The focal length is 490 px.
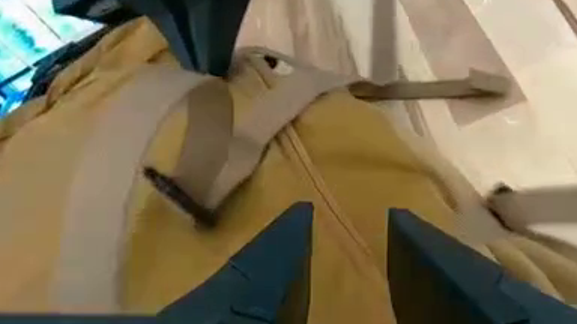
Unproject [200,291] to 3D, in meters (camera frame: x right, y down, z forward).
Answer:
(-0.012, 0.017, 0.067)

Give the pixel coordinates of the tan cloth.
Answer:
(45, 218)

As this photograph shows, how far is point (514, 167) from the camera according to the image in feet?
0.893

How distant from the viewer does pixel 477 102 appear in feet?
1.037

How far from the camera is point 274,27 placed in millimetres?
508

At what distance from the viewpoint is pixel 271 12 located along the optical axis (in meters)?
0.526

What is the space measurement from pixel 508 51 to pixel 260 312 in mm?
322

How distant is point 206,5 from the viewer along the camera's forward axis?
28.6cm

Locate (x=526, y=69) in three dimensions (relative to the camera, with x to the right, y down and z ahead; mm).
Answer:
(156, -61, 311)

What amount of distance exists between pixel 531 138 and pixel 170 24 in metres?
0.224

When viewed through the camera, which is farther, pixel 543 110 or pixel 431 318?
pixel 543 110

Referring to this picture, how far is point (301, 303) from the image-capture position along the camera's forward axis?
84mm

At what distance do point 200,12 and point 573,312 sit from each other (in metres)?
0.266

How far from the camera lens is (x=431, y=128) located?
1.055ft

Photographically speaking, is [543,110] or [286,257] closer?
[286,257]

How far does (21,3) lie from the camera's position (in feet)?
10.335

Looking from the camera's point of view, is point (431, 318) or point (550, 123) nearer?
point (431, 318)

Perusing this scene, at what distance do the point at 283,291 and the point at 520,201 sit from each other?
0.222 metres
